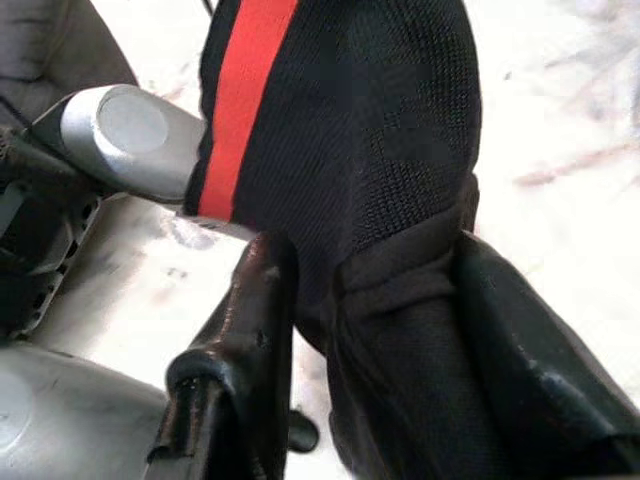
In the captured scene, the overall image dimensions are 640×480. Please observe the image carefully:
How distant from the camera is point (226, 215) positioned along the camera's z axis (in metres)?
0.141

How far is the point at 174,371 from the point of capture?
0.060m

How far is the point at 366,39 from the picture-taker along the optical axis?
0.081 metres

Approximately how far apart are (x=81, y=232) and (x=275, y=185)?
26.4 centimetres

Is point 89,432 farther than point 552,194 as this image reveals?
No

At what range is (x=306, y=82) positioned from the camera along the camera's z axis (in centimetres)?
9.9

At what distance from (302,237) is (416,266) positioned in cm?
4.6

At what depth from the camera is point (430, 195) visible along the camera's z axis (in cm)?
7.6

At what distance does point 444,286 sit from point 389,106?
0.120 ft

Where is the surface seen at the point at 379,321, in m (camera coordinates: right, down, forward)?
(0.011, 0.015, 0.073)

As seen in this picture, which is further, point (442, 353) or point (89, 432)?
point (89, 432)

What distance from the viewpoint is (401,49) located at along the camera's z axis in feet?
0.256

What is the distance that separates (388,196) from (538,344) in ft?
0.115

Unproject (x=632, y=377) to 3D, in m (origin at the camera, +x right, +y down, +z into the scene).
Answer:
(0.568, 0.256, 0.729)

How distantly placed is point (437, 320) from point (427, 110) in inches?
1.57

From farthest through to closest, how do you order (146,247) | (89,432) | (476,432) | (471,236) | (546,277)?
(146,247) → (546,277) → (89,432) → (471,236) → (476,432)

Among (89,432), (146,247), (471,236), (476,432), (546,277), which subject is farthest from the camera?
(146,247)

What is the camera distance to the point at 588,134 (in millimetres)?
861

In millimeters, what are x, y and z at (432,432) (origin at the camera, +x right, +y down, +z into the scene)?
(18, 31, 63)

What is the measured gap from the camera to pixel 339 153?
9.4 centimetres

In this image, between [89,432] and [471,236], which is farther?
[89,432]

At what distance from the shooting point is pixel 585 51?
923 mm

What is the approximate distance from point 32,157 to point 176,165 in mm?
95
